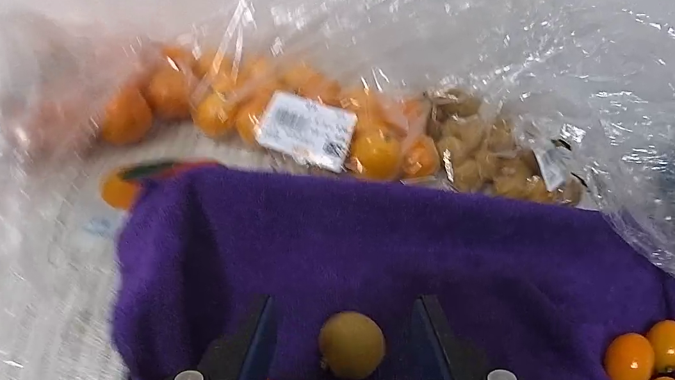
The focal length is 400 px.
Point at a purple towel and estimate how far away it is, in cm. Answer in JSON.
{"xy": [541, 284], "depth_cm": 21.5}
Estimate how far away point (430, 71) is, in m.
0.27
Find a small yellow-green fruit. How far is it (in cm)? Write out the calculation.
Pixel: (352, 345)
Edges: (319, 345), (385, 345)
Span in pixels = 385 − 319 = 66 px
Physical span ≈ 2.7 cm
Distance = focal length × physical span ÷ span in pixels = 400 × 2.7 ÷ 66 = 16.4 cm
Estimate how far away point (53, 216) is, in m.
0.18
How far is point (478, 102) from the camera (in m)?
0.27
